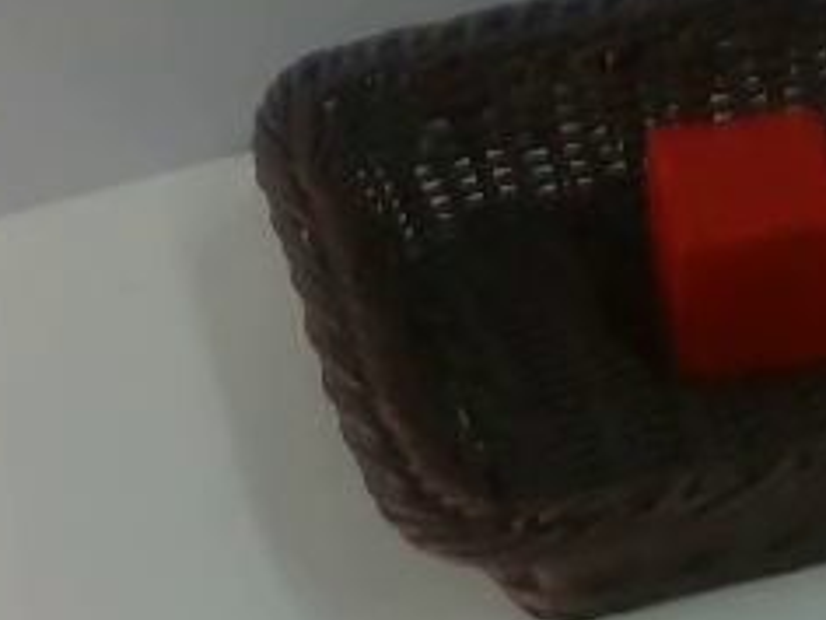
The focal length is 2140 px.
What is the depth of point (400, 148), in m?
0.61
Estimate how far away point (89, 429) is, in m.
0.61
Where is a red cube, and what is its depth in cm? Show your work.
Position in the image: (757, 229)
Edge pixels: (743, 121), (773, 372)
Apparent span = √((773 - 743)² + (372 - 121)²) = 253 px
Physical span ≈ 6.8 cm
Depth = focal length · physical span / apparent span = 2140 · 6.8 / 253 = 57.5 cm
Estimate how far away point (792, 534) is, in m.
0.55
